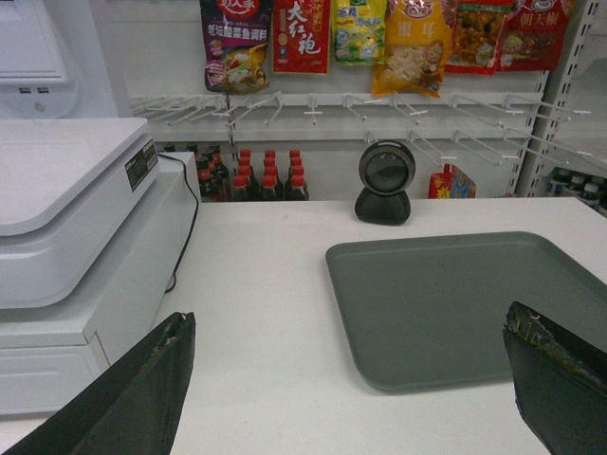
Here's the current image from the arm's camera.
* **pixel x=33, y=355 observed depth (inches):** 12
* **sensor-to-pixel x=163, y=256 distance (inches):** 19
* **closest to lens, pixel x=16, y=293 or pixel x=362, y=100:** pixel x=16, y=293
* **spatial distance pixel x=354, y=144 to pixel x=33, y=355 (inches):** 38
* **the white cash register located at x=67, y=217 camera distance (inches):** 12
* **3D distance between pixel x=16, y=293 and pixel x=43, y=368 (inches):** 3
